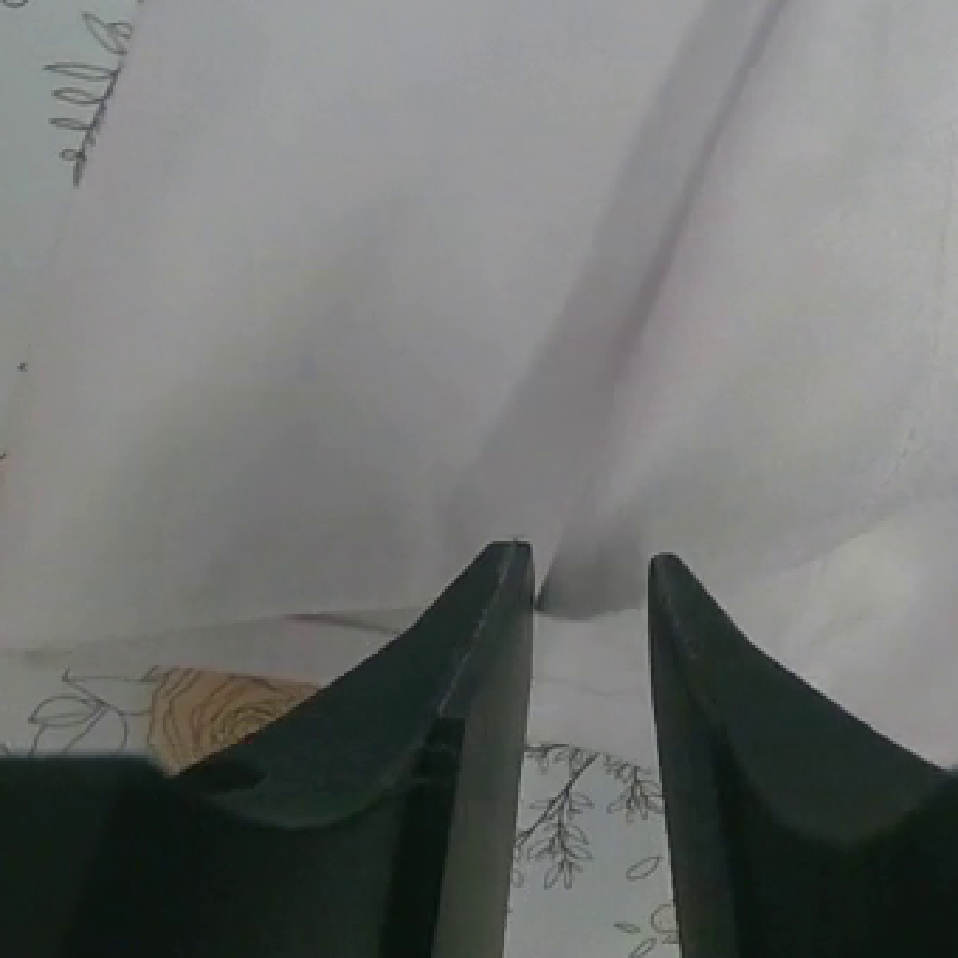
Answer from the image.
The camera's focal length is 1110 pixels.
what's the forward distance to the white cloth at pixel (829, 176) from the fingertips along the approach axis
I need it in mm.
About 41 millimetres, forward only.

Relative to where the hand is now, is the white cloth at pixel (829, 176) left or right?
Easy: right.

